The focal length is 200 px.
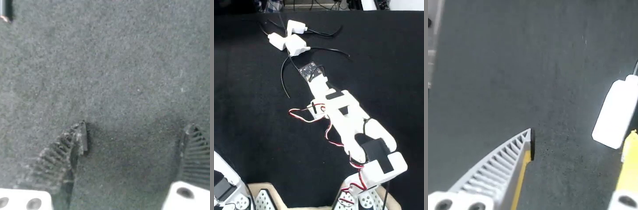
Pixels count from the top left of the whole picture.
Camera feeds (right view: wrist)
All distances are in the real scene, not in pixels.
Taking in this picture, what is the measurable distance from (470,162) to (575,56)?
0.169 meters

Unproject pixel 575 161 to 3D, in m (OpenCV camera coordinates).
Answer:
(0.039, 0.052, 0.183)

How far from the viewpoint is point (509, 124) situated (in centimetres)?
21.7

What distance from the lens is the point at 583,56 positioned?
0.181 metres

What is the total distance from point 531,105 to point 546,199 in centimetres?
9.1

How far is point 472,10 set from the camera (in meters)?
0.250

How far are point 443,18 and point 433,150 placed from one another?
0.574 ft

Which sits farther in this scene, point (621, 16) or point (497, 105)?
point (497, 105)

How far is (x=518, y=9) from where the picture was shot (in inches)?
8.51

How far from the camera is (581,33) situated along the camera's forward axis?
0.599 ft

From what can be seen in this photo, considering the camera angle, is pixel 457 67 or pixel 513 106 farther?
pixel 457 67

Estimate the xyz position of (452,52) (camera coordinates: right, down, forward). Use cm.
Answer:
(-10.1, -6.6, 26.1)

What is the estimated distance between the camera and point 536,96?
7.94 inches

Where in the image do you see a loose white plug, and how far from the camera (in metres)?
[616, 112], 0.146 metres

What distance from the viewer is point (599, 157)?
174mm

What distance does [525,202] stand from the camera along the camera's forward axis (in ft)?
0.670

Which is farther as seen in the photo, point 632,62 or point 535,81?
point 535,81

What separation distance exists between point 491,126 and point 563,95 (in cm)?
9.0
